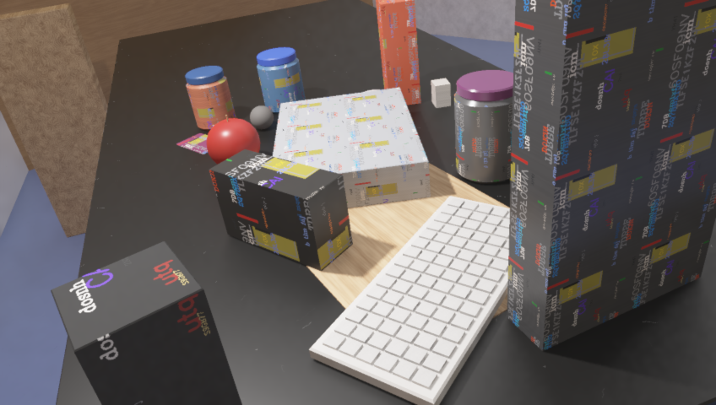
Query: Please give distance of the box at pixel x=358, y=144 from the jar at pixel x=209, y=96.
Result: 36.7 cm.
Query: Please give distance of the block at pixel x=441, y=93 from the card at pixel x=196, y=143.
Result: 45.1 cm.
Query: Please give distance of pixel x=313, y=229 from pixel x=479, y=131.
Result: 26.6 cm.
Query: Please give distance of pixel x=264, y=186 from pixel x=263, y=237.
Result: 8.2 cm.
Query: Please give distance of pixel x=329, y=112 from pixel x=554, y=259.
Result: 53.7 cm.
Query: the box at pixel x=358, y=144 further from lens than pixel x=554, y=259
(Y/N)
Result: Y.
